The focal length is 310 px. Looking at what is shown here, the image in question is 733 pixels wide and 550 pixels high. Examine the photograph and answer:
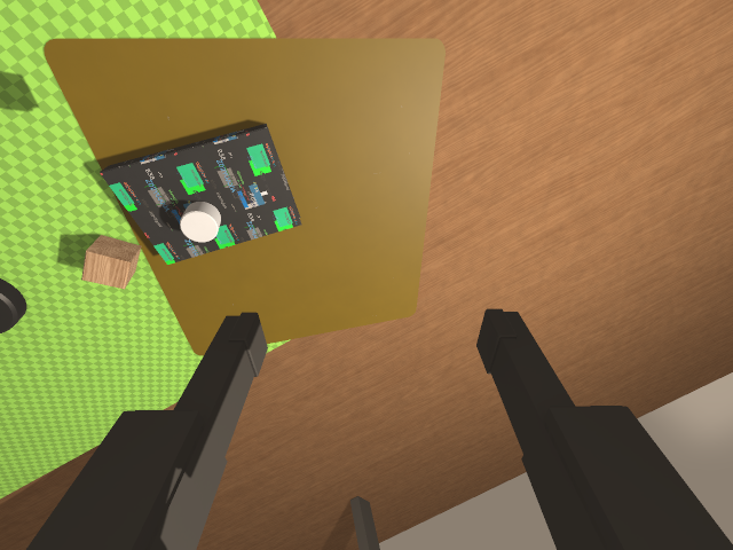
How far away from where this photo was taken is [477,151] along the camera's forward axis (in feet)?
3.864

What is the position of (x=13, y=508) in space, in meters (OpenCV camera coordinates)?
(-1.922, 1.268, 1.676)

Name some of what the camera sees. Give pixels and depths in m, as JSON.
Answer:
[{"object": "book", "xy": [210, 178], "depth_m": 0.342}, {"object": "block", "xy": [110, 261], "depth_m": 0.349}, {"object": "cylinder", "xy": [201, 221], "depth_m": 0.337}]

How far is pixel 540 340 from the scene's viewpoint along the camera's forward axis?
2.064 metres

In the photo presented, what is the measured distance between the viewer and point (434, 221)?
51.58 inches

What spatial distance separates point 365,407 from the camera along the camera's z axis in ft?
6.524

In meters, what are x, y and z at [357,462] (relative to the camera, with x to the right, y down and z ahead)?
(-0.067, 1.460, 2.401)

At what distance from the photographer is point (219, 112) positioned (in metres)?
0.330

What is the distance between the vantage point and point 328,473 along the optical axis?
2.384 meters

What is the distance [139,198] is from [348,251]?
0.263 m

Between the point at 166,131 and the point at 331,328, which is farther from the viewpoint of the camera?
the point at 331,328

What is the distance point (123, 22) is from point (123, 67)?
35 millimetres

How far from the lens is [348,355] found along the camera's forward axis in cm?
166.0

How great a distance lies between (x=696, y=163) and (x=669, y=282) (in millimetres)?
911

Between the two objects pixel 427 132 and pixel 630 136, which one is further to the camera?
pixel 630 136

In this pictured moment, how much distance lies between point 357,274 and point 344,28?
785 millimetres

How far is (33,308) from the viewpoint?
1.312 ft

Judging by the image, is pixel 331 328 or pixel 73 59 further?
pixel 331 328
